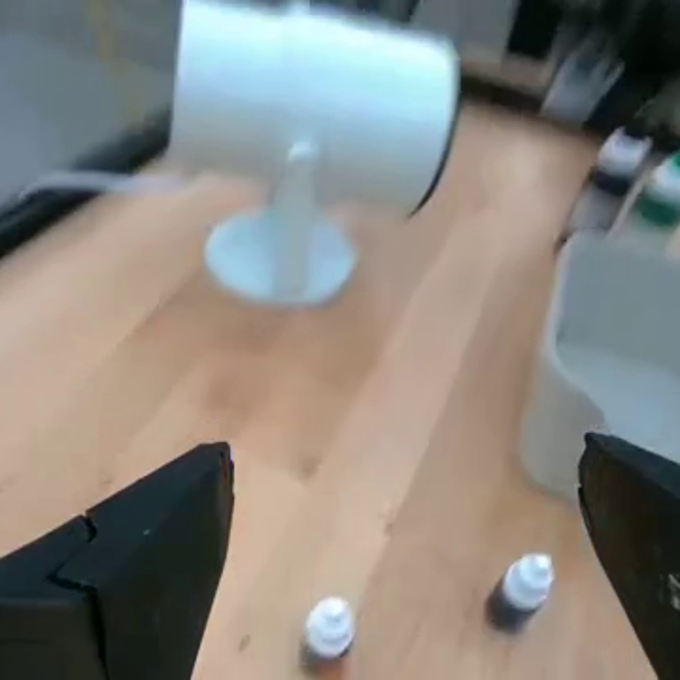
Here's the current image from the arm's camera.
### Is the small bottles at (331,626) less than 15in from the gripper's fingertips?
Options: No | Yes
Yes

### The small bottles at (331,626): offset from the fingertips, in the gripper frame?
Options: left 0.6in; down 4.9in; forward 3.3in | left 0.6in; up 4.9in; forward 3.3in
left 0.6in; down 4.9in; forward 3.3in

